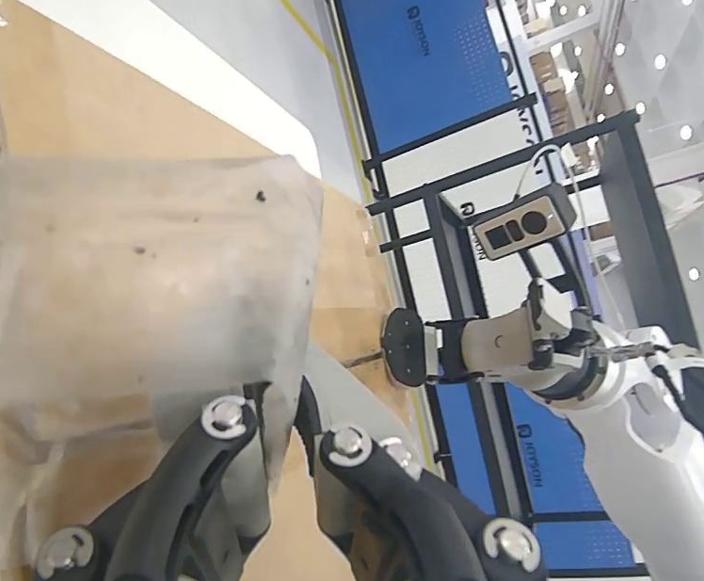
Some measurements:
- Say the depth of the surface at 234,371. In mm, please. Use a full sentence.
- The z-distance from the camera to the surface at 234,371 is 113 mm.
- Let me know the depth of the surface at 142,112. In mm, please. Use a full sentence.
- From the viewpoint of this photo, the surface at 142,112 is 153 mm away.
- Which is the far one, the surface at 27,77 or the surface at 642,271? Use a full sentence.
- Seen from the camera, of the surface at 27,77 and the surface at 642,271 the further one is the surface at 642,271.
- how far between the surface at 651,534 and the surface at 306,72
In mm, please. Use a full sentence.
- The distance from the surface at 651,534 to the surface at 306,72 is 2956 mm.
